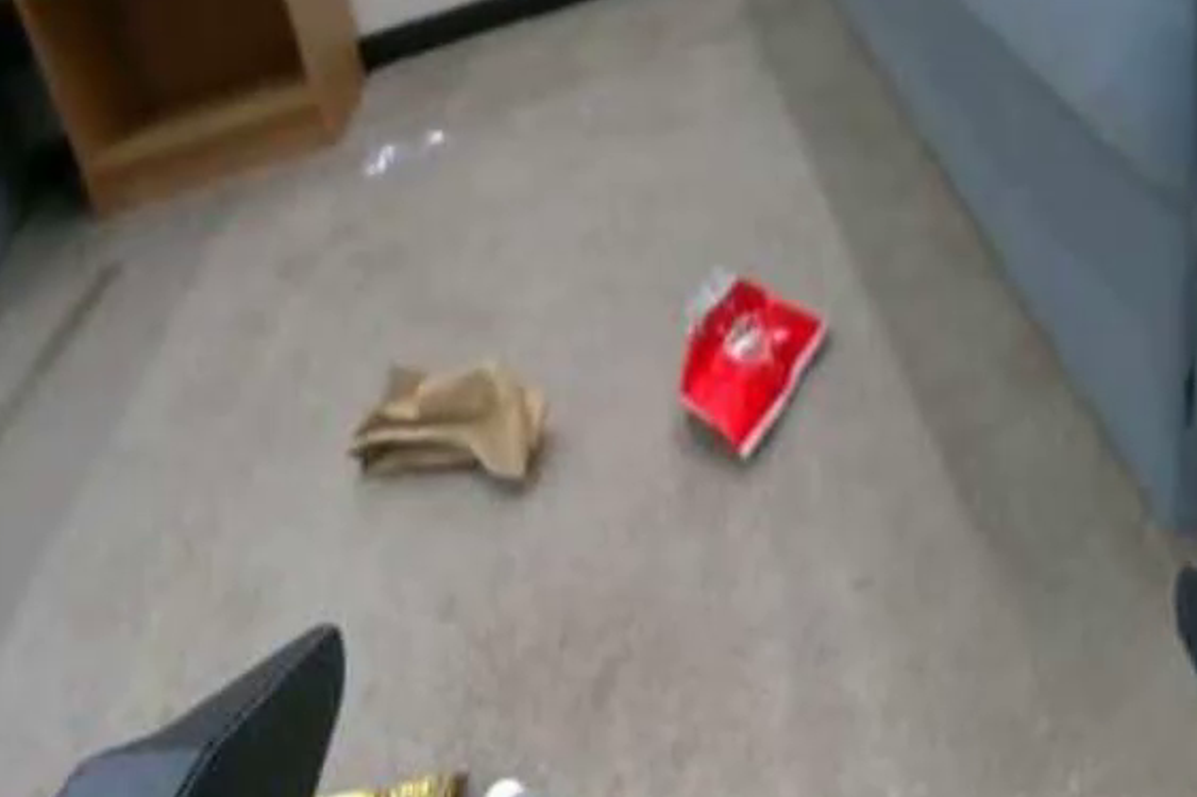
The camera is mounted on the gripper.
Width-wise, the red packet at (755, 343) comes in at 9 cm.
The tan paper at (479, 417) and the red packet at (755, 343) sit about 24 cm from each other.
Looking through the camera, the tan paper at (479, 417) is about 88 cm away.
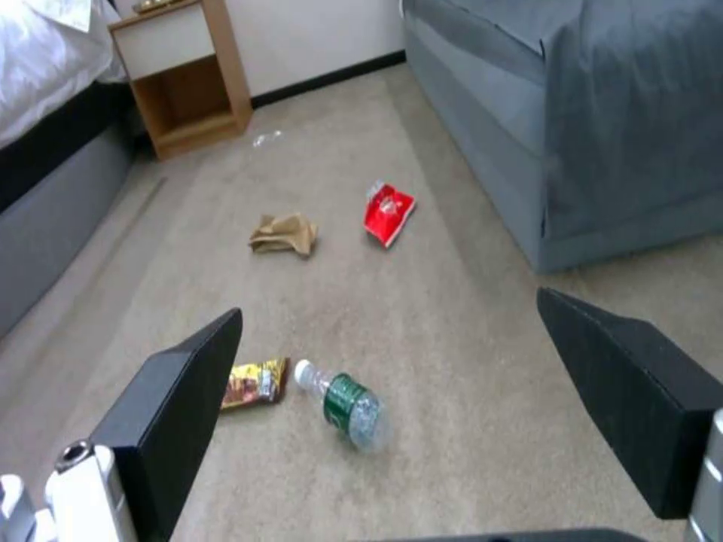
The plastic bottle at (355, 411) and the tan paper at (285, 232) sit about 49 cm from each other.
Looking through the camera, the tan paper at (285, 232) is about 90 cm away.
